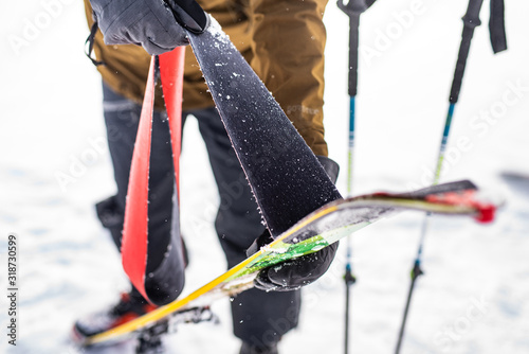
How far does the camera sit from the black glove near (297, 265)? 0.809 m
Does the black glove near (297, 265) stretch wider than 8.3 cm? yes
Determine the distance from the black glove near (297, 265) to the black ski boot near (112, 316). 0.870 m
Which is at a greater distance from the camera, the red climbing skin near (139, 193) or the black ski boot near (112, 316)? the black ski boot
